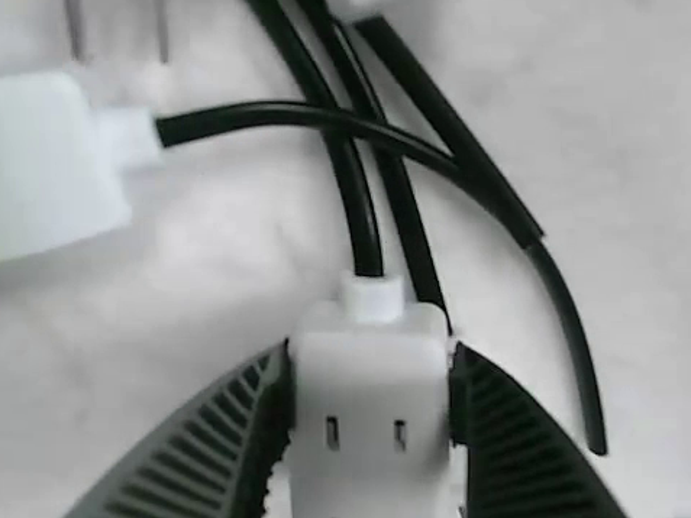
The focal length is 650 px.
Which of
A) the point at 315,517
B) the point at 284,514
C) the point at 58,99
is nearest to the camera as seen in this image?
the point at 58,99

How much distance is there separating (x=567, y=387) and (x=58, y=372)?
0.369 feet

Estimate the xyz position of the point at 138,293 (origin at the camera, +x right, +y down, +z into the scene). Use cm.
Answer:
(-4.3, 0.7, 13.7)

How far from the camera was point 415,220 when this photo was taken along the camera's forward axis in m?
0.126

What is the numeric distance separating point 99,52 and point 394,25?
52 millimetres

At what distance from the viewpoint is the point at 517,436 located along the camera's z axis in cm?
10.1

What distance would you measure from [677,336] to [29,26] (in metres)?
0.140

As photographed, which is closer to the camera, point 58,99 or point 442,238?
point 58,99

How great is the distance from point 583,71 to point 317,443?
82 mm

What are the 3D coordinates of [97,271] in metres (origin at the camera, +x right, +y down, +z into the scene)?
(-0.051, 0.002, 0.135)

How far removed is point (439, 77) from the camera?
11.7cm

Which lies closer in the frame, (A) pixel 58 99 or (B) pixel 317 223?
(A) pixel 58 99

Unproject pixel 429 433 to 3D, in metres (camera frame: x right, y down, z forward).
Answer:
(0.015, 0.031, 0.118)

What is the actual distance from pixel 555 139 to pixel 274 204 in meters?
0.055

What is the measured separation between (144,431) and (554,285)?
0.320ft

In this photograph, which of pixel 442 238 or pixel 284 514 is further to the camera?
pixel 284 514

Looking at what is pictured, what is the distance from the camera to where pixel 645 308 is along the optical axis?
0.137 metres

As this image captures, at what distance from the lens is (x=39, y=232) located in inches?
4.34

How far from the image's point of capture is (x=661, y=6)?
0.111 m

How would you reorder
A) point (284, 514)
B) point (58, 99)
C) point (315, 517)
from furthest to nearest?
point (284, 514) → point (315, 517) → point (58, 99)

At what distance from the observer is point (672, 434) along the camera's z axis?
0.151 metres

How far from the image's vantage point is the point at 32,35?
0.115 metres

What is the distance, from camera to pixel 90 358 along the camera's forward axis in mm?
144
